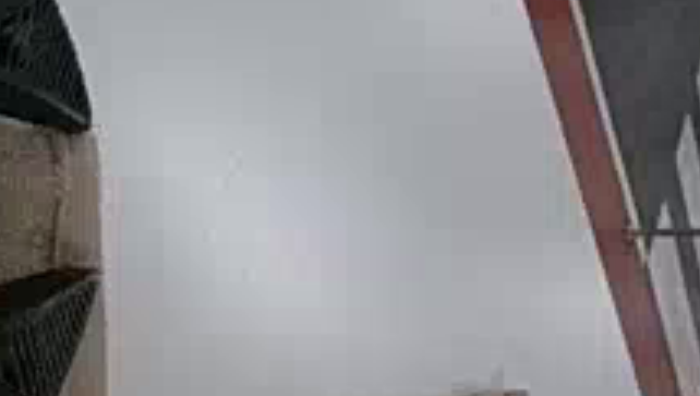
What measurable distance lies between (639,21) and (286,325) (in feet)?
13.094

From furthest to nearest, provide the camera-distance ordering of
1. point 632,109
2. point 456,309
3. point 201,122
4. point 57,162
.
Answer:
point 632,109, point 456,309, point 201,122, point 57,162

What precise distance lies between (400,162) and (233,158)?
0.110m

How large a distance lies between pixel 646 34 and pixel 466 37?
392.7 centimetres

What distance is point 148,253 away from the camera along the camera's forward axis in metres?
0.242

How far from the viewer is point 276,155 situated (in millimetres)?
293

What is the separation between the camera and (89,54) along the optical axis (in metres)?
0.229

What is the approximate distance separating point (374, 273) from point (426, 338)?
2.22 inches

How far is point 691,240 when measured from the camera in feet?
14.602

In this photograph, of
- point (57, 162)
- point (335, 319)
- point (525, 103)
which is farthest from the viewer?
point (525, 103)

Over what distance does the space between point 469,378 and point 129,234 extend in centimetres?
23.5

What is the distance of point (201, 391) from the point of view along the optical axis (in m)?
0.256

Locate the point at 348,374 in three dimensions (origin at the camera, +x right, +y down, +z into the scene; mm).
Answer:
(-1, 80, 321)

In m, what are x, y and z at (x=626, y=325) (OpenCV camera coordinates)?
(1.304, 0.604, 3.373)

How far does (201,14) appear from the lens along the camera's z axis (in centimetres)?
26.6

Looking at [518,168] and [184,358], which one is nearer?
[184,358]

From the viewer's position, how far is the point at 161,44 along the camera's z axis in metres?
0.251

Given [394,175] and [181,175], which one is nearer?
[181,175]

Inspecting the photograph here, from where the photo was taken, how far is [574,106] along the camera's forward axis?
2.962 meters

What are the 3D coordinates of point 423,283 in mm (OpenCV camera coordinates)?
(38, 44, 370)

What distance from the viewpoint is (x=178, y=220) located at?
0.253m

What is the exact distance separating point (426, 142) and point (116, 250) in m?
0.194

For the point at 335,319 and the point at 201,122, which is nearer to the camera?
the point at 201,122
